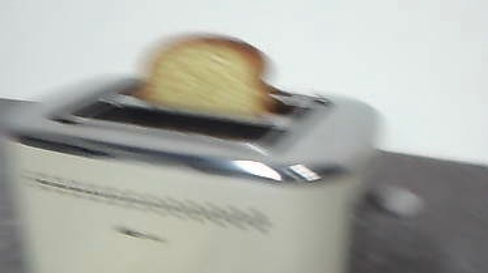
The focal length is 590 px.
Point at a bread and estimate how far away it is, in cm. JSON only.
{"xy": [212, 75], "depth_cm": 41.2}
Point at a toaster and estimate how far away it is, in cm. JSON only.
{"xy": [165, 218], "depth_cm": 36.1}
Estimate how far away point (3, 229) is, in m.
0.623
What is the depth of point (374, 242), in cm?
60.2
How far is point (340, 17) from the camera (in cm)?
75.4
